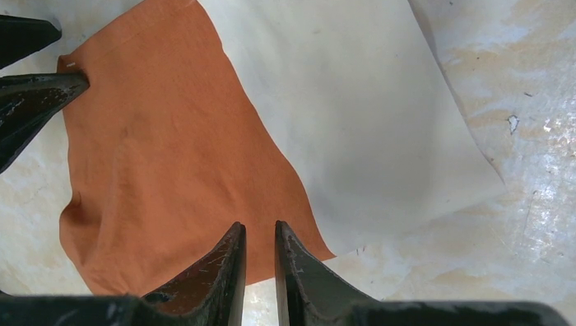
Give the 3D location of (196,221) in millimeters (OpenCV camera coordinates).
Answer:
(-55, 35, 210)

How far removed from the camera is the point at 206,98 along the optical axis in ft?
0.601

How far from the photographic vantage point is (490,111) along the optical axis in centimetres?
13.4

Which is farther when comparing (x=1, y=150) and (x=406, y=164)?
(x=1, y=150)

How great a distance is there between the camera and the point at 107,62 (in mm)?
204

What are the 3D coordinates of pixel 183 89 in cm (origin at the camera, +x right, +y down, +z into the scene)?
(-5.5, -3.9, 18.8)

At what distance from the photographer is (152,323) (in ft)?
0.117

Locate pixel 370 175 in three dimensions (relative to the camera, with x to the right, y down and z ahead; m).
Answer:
(0.037, 0.006, 0.160)

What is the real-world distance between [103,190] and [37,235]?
0.435 feet

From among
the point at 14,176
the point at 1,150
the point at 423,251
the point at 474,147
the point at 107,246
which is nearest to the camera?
the point at 474,147

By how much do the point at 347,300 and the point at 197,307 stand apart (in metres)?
0.030

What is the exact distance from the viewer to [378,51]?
5.69 inches

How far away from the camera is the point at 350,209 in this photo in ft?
0.555

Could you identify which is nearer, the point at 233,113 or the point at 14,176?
the point at 233,113

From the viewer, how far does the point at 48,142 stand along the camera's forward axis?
262 mm

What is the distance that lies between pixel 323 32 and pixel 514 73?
0.236 ft

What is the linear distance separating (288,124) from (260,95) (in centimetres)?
2.0

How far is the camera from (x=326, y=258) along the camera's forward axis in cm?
18.2

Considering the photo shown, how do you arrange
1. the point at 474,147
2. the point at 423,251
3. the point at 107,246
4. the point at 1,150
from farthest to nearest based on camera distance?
the point at 107,246
the point at 1,150
the point at 423,251
the point at 474,147

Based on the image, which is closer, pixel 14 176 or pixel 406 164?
pixel 406 164

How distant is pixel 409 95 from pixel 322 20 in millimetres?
47

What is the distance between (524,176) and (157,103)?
17.8 cm

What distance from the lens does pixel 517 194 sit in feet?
0.452
